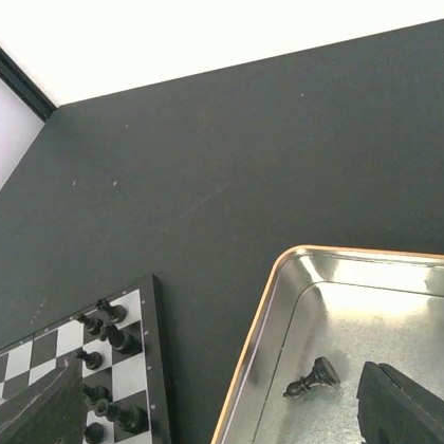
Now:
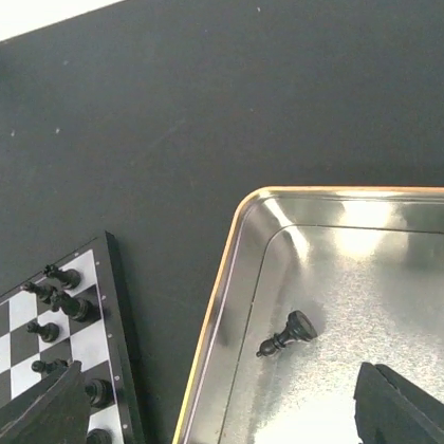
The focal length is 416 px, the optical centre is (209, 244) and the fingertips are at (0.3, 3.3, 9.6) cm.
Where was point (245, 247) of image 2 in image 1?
[279, 297]
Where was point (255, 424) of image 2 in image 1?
out of view
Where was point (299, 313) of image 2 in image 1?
[324, 359]
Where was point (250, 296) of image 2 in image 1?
[280, 342]
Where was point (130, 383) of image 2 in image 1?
[164, 413]
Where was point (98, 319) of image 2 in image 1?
[140, 352]
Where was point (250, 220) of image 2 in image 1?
[285, 273]
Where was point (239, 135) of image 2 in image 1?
[281, 199]
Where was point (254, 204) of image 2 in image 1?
[290, 259]
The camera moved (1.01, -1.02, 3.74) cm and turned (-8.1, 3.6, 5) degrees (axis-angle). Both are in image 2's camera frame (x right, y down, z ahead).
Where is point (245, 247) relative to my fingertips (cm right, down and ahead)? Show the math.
Match in image 1: (279, 297)
Lens distortion: small, but the point shifts too little to triangulate reliably
Depth by eye ≈ 25.0 cm
Right of the camera = (x - centre x) × depth / focal length = (245 - 209) × 25.0 / 416 = 2.2 cm
Down from the camera = (y - centre y) × depth / focal length = (247 - 244) × 25.0 / 416 = 0.2 cm
Offset = (right, down, depth) - fingertips = (2.2, 0.2, 25.0) - (0.3, 3.3, 9.6) = (1.9, -3.1, 15.4) cm
Between the fingers? no
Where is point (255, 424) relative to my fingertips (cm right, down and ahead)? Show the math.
Match in image 1: out of view, so can't triangulate
Depth by eye ≈ 23.9 cm
Right of the camera = (x - centre x) × depth / focal length = (255 - 209) × 23.9 / 416 = 2.6 cm
Down from the camera = (y - centre y) × depth / focal length = (424 - 244) × 23.9 / 416 = 10.3 cm
Offset = (right, down, depth) - fingertips = (2.6, 10.3, 23.9) - (0.3, 3.3, 9.6) = (2.3, 7.0, 14.3) cm
Between the fingers? no
